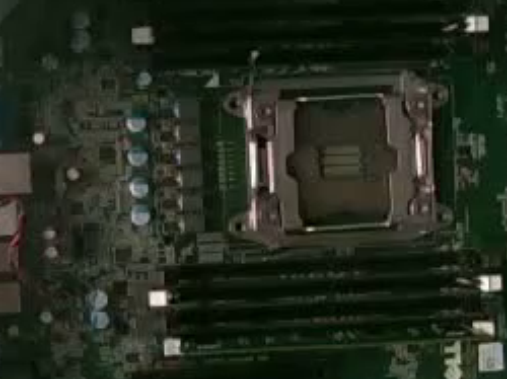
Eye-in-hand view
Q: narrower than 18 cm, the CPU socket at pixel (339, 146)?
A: yes
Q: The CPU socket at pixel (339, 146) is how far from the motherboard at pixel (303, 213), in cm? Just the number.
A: 3
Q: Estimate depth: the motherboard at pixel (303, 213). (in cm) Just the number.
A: 36
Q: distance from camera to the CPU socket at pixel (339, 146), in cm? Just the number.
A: 36
